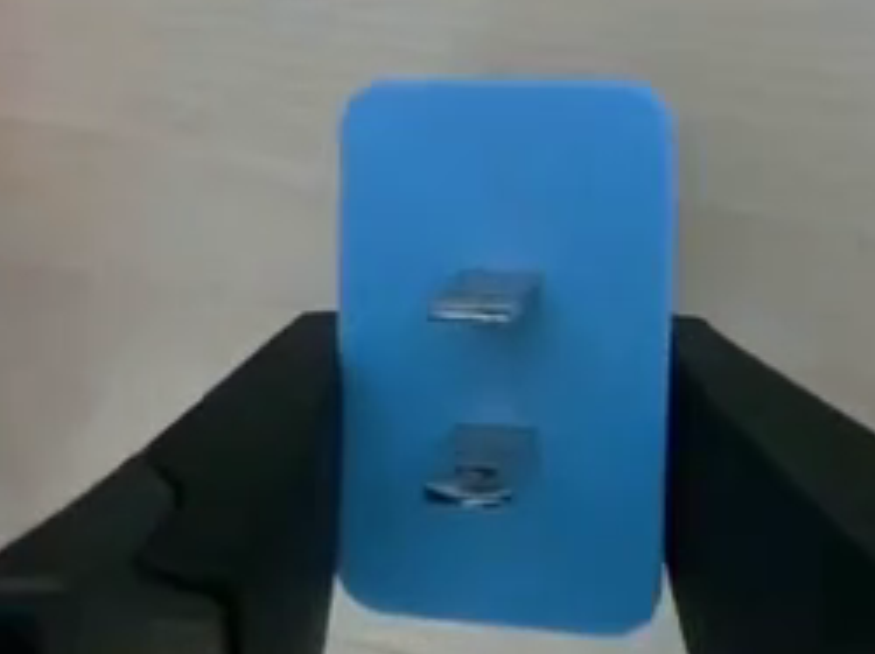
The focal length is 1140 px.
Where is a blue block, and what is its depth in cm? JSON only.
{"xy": [505, 173], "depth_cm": 9.4}
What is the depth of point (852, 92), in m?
0.135
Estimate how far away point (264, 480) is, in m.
0.072
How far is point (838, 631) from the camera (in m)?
0.067
